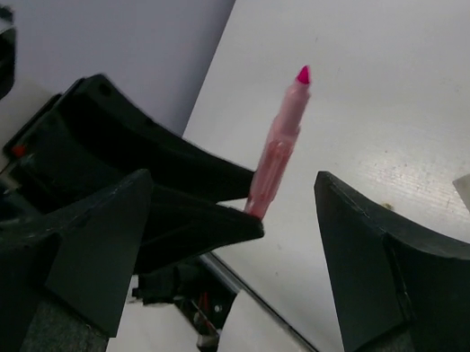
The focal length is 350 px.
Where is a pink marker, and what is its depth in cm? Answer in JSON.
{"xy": [284, 132], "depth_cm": 15.5}
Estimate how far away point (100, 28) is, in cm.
72.8
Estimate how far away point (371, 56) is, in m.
0.533
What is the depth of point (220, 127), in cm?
75.4
